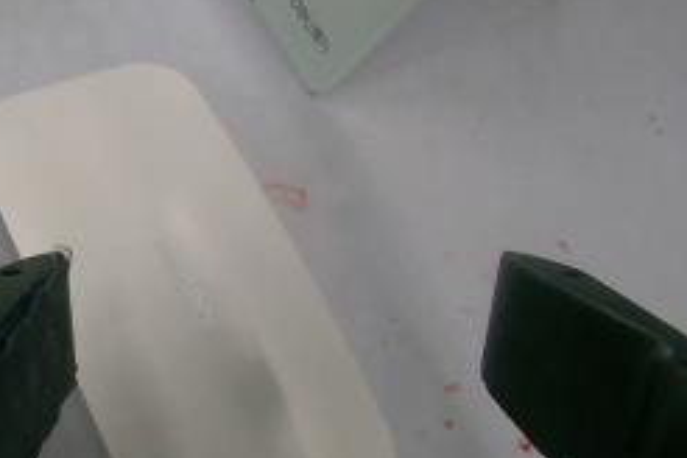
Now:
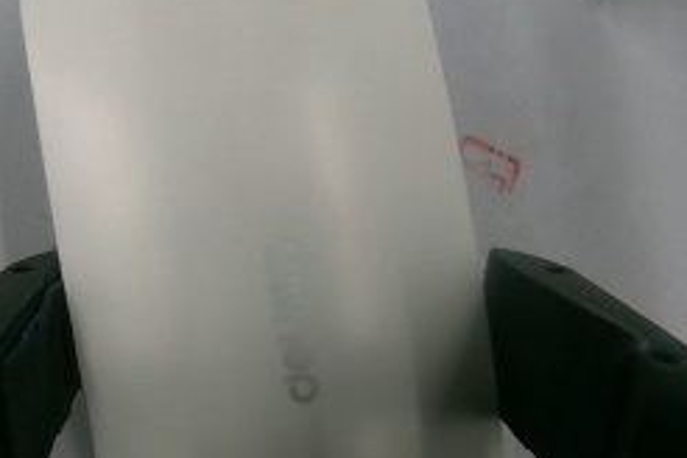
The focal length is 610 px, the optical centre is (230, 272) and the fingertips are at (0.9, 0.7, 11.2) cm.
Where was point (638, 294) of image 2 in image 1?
[408, 250]
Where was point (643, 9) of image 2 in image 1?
[342, 95]
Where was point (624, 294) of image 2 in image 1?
[399, 252]
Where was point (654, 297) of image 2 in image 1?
[418, 249]
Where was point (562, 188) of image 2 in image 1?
[336, 200]
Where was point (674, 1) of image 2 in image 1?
[358, 88]
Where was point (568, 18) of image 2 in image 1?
[301, 108]
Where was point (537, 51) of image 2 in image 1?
[291, 129]
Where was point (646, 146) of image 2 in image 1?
[375, 165]
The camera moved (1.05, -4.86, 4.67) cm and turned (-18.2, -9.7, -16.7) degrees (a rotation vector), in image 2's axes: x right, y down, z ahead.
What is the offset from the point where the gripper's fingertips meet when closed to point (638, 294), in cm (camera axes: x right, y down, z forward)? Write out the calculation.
Same point in image 1: (408, 250)
Lens distortion: small
Without the rotation = (408, 250) rotated by (18.2, 9.7, 16.7) degrees = (568, 118)
Parallax in y = 118 − 294 = -176 px
Pixels from centre = 118 − 272 = -154 px
Depth = (focal length × move down − pixels from centre × move ahead) / parallax = (610 × (-4.86) − (-154) × 4.67) / (-176) = (-2964.6 − (-719.18)) / (-176) = -2245.42 / (-176) = 12.8 cm
Right of the camera = (x − centre x) × depth / focal length = (638 − 230) × 12.8 / 610 = 8.6 cm
Down from the camera = (y − centre y) × depth / focal length = (294 − 272) × 12.8 / 610 = 0.5 cm
From the fingertips = (right, down, depth) − fingertips = (8.6, 0.5, 12.8) − (0.9, 0.7, 11.2) = (7.7, -0.2, 1.6) cm
Would the fingertips close on that exact spot? no
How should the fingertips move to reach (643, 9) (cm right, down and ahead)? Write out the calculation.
Same point in image 1: (342, 95)
Lens distortion: small
Without the rotation = (342, 95) rotated by (18.2, 9.7, 16.7) degrees = (570, -93)
Parallax in y = -93 − 9 = -102 px
Pixels from centre = -93 − 272 = -365 px
Depth = (focal length × move down − pixels from centre × move ahead) / parallax = (610 × (-4.86) − (-365) × 4.67) / (-102) = (-2964.6 − (-1704.55)) / (-102) = -1260.05 / (-102) = 12.4 cm
Right of the camera = (x − centre x) × depth / focal length = (643 − 230) × 12.4 / 610 = 8.4 cm
Down from the camera = (y − centre y) × depth / focal length = (9 − 272) × 12.4 / 610 = -5.3 cm
From the fingertips = (right, down, depth) − fingertips = (8.4, -5.3, 12.4) − (0.9, 0.7, 11.2) = (7.5, -6.0, 1.2) cm
Would the fingertips close on that exact spot? no
